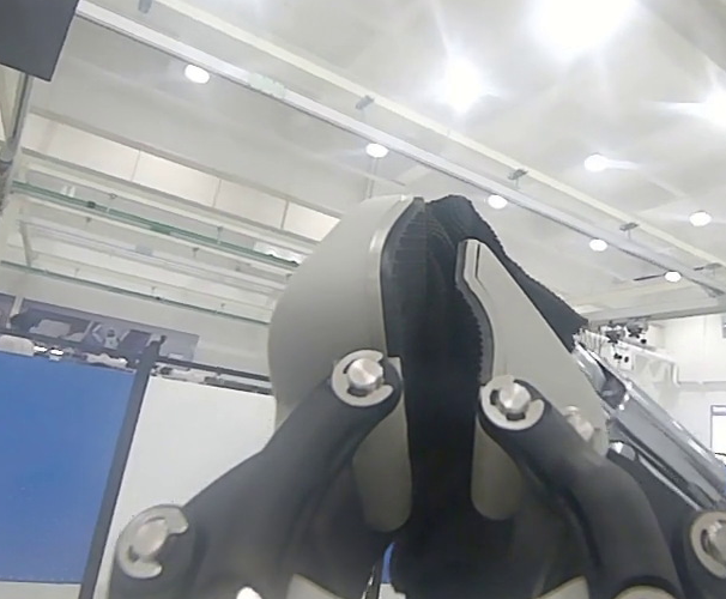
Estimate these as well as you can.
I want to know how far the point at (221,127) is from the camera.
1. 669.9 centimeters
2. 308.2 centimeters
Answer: 1.
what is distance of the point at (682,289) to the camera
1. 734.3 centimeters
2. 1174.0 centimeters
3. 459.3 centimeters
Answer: 1.
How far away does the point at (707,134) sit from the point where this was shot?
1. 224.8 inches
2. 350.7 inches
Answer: 1.
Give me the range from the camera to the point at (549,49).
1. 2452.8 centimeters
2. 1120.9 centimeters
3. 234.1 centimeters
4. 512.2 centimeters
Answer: 4.
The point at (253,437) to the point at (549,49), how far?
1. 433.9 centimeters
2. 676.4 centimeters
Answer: 1.
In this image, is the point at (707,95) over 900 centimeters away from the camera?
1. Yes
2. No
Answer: 2.
